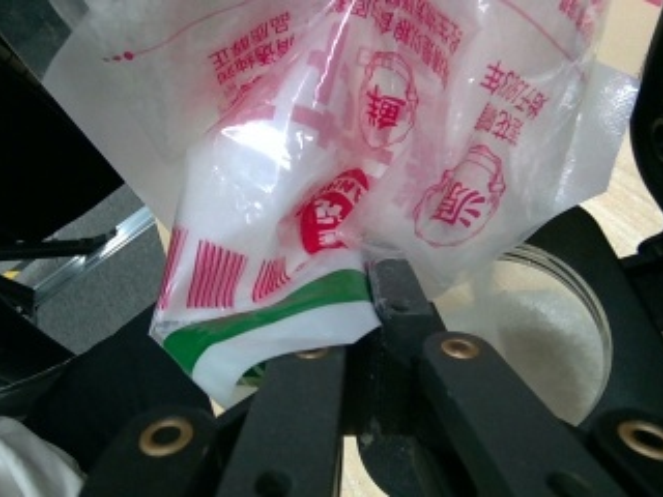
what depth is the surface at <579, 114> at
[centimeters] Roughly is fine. 12
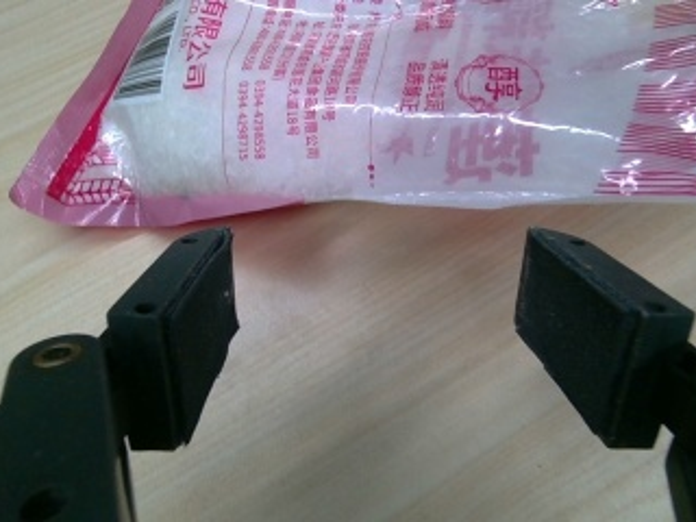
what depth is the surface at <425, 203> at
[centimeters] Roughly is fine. 11
